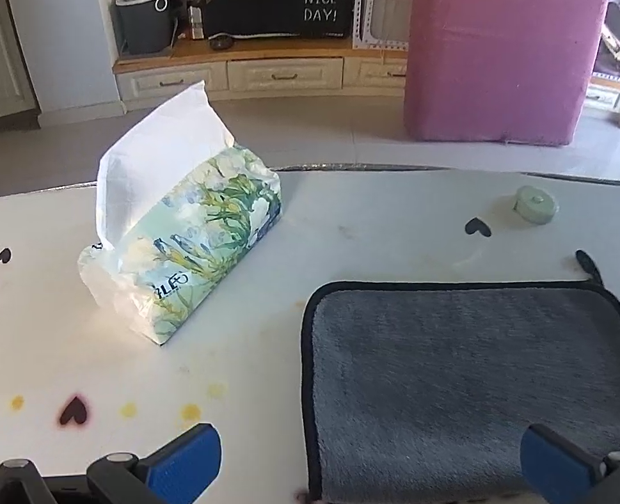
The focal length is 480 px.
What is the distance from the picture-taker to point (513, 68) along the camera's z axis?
1590mm

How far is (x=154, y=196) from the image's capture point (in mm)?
355

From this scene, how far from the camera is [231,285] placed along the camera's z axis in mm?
411

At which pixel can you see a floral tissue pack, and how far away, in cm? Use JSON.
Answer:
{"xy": [185, 249], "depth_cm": 35.5}

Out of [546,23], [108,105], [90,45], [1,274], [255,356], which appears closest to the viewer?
[255,356]

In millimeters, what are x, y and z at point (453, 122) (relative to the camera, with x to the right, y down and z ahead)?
(540, -513, 1744)

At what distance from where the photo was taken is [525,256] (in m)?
0.43

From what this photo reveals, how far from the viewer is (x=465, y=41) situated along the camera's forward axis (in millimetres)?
1526

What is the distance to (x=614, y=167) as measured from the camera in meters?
1.78

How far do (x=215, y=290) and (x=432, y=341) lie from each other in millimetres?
188

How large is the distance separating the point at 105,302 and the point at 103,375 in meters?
0.06

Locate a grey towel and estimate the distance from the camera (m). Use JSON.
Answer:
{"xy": [475, 383], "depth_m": 0.333}

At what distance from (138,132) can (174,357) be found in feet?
0.59

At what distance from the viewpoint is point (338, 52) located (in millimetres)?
1843

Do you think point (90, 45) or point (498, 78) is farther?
point (90, 45)

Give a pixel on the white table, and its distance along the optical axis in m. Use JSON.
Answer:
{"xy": [19, 338], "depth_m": 0.377}

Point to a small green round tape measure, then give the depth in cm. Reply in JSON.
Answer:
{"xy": [535, 205], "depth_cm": 46.4}

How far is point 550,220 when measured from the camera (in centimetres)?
46.6

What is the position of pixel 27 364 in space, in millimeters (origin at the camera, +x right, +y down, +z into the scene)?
(-251, 88, 359)

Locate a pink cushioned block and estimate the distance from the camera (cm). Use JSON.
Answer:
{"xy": [500, 50], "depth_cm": 154.3}

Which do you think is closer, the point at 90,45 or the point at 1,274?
the point at 1,274

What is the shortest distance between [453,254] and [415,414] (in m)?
0.17
